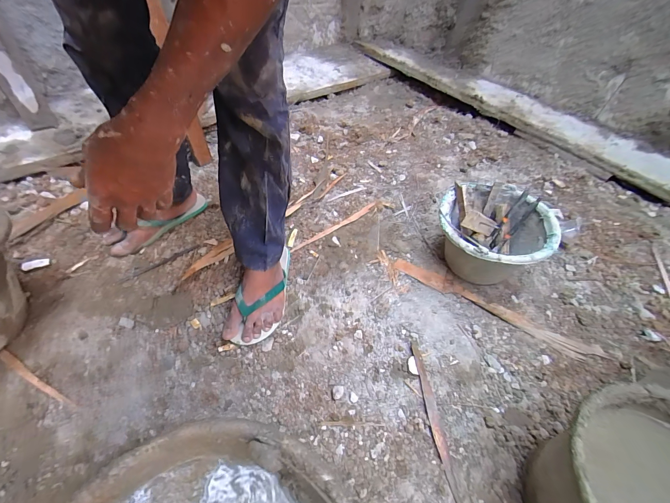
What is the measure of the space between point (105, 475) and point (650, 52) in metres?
1.967

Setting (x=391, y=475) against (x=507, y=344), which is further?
(x=507, y=344)

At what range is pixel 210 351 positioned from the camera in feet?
2.033

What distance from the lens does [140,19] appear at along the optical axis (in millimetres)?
500

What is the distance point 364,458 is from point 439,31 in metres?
1.977

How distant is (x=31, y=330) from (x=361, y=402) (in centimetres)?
65.0

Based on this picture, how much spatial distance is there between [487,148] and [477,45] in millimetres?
651

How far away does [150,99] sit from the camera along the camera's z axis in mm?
303

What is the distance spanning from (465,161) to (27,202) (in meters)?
1.406

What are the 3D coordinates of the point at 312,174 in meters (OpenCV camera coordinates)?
(-0.077, -0.266, 1.030)

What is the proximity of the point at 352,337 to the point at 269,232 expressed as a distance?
29.3 cm

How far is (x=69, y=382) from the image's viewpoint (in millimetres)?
531

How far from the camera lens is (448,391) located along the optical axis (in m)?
0.614

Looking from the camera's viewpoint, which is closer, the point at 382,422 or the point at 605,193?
the point at 382,422

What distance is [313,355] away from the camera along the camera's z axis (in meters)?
0.626

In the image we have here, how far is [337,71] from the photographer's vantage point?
1488 mm

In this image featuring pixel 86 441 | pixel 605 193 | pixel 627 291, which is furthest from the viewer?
pixel 605 193

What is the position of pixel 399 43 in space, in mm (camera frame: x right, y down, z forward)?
(393, -1263, 1811)

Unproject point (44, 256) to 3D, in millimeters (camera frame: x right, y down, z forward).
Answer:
(-685, 13, 703)

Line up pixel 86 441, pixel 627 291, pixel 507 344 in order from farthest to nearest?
1. pixel 627 291
2. pixel 507 344
3. pixel 86 441

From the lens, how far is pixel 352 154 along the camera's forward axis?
1.146 m

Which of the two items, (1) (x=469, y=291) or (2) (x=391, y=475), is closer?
(2) (x=391, y=475)

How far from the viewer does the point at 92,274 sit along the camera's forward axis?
0.685 m
